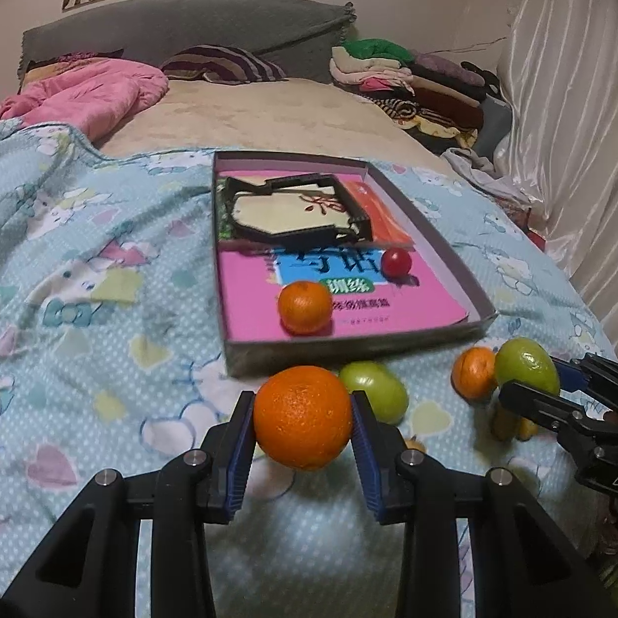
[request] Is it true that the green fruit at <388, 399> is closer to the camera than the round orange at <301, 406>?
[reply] no
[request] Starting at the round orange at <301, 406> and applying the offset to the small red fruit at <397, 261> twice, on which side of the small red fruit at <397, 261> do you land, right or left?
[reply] right
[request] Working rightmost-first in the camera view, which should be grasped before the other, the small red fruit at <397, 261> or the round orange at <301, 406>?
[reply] the small red fruit
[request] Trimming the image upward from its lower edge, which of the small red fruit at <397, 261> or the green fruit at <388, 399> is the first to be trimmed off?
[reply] the green fruit
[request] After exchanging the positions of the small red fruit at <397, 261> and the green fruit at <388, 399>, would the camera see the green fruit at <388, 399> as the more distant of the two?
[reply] yes
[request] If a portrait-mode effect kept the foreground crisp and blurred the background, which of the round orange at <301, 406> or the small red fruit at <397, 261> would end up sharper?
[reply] the round orange
